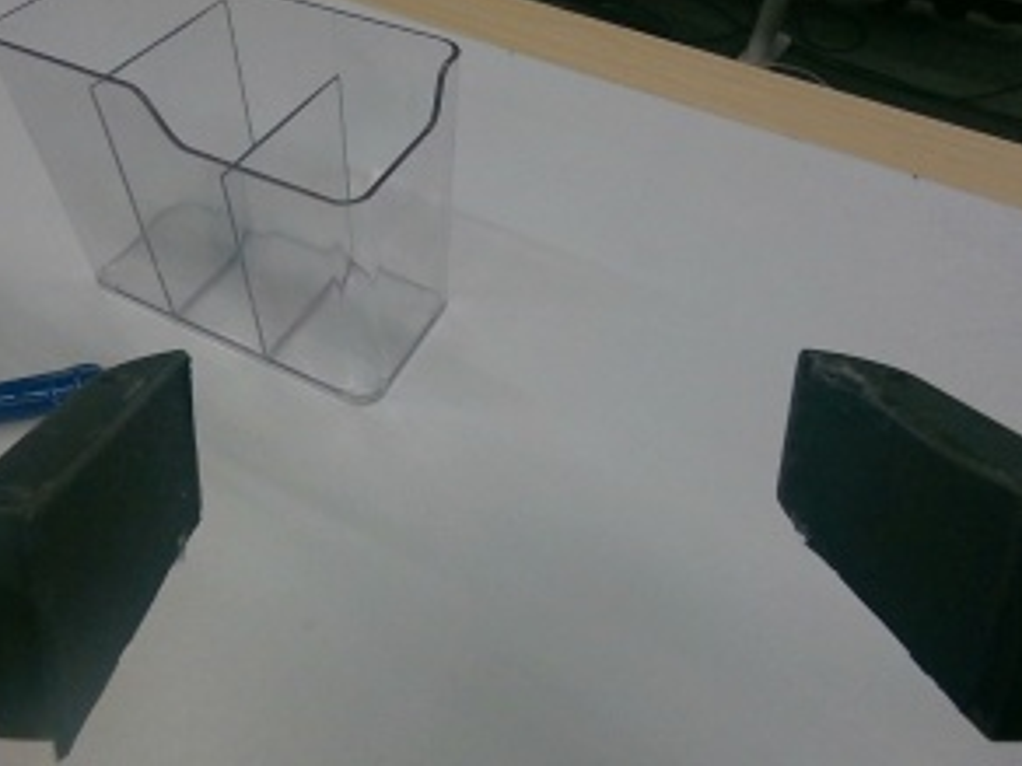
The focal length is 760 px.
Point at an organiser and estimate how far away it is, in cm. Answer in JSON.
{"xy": [236, 110], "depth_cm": 25.8}
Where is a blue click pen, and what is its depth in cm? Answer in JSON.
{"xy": [15, 400], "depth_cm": 24.5}
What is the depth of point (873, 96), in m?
1.476
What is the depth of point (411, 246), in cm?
23.0
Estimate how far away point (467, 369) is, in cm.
26.5
